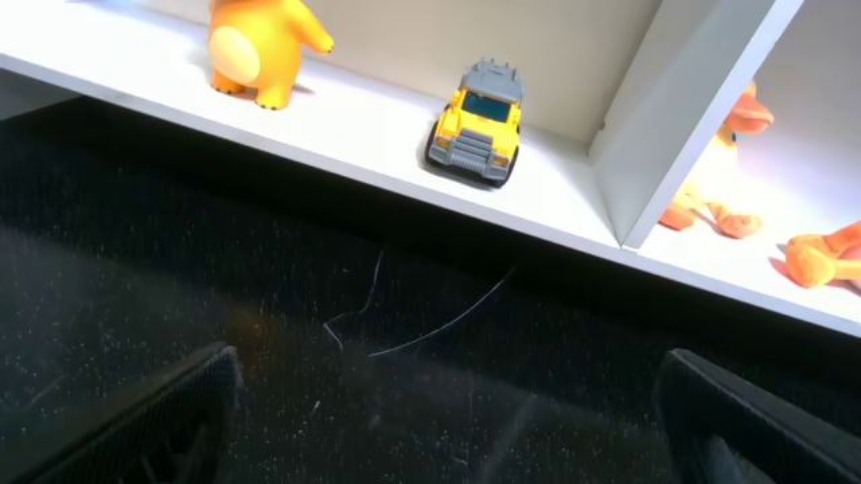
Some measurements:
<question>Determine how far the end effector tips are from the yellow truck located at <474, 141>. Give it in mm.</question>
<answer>224</answer>
